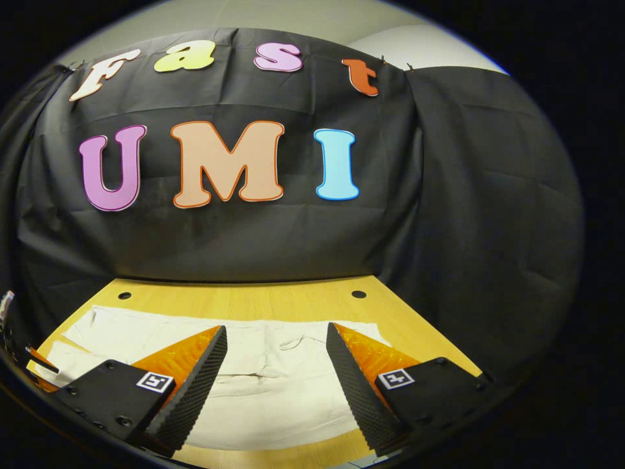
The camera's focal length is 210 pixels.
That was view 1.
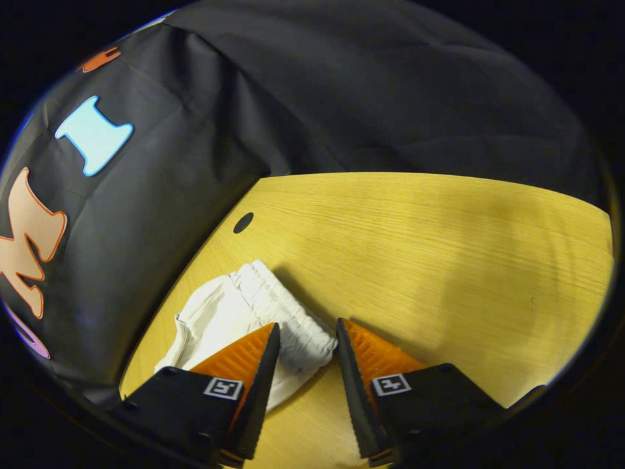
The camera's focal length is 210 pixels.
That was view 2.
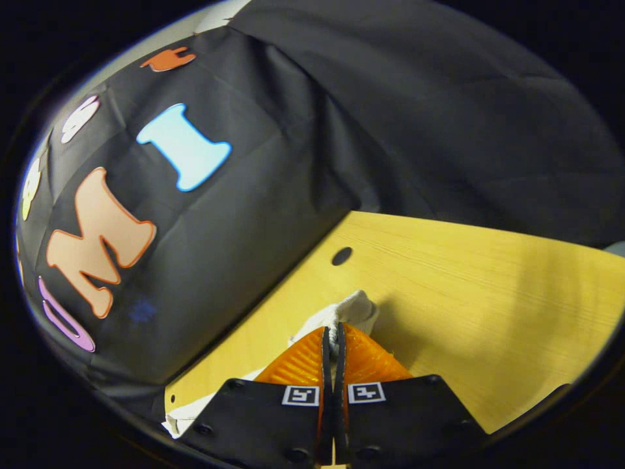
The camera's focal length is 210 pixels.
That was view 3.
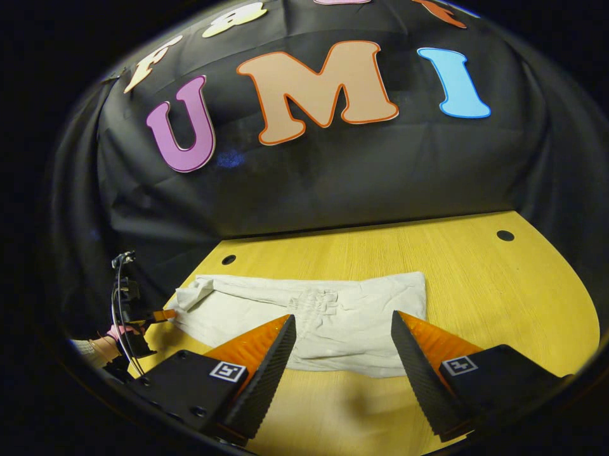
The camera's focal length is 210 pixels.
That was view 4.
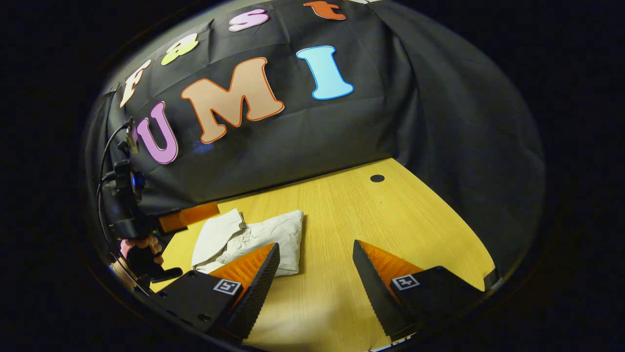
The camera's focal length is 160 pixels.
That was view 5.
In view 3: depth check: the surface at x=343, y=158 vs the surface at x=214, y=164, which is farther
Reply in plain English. The surface at x=343, y=158 is deeper.
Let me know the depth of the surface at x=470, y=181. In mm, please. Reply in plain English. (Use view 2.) Depth: 156mm.
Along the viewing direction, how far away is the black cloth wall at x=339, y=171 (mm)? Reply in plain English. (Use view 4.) The camera is 482mm from the black cloth wall at x=339, y=171.
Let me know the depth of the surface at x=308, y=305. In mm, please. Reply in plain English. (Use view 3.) The camera is 374mm from the surface at x=308, y=305.
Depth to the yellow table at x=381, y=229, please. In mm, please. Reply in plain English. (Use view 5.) That's 370mm.
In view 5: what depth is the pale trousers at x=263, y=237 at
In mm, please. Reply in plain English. 417mm or so.
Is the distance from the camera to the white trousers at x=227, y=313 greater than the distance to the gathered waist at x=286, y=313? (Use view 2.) Yes.
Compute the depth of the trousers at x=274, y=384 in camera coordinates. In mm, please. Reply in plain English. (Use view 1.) 295mm.
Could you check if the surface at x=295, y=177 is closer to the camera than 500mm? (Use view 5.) No.
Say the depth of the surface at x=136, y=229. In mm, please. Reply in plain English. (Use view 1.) 493mm, roughly.
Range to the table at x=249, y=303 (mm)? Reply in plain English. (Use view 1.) I'd estimate 586mm.
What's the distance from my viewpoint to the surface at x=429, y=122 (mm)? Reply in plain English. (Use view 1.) The surface at x=429, y=122 sits about 787mm away.
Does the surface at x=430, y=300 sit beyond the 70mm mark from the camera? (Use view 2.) Yes.
